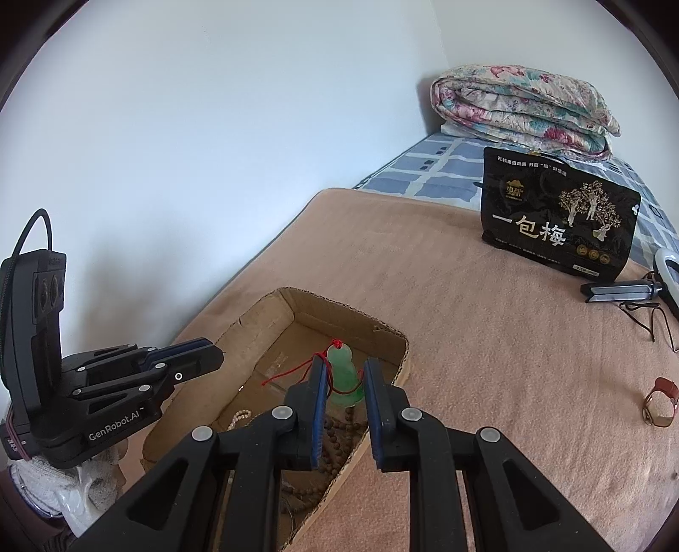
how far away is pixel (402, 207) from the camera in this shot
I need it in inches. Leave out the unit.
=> 17.8
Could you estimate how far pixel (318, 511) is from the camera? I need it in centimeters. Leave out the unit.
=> 13.5
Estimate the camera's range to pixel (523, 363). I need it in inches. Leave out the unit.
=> 8.6
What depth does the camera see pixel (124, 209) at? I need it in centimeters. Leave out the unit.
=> 25.5
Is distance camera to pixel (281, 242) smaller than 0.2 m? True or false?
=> false
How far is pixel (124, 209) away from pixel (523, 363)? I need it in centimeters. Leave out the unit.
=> 52.9
